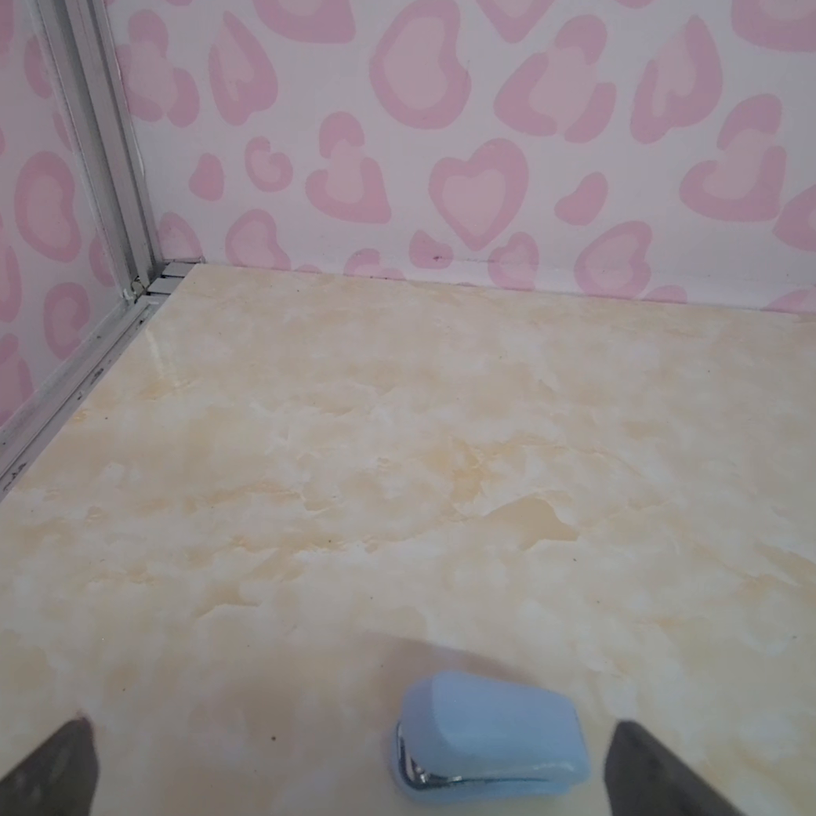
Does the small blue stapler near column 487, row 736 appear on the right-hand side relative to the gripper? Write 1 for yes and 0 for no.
1
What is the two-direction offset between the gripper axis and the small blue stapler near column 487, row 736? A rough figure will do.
Go 4 centimetres right and 5 centimetres down.
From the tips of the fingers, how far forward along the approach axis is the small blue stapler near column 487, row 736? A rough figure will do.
4 centimetres from the fingertips.
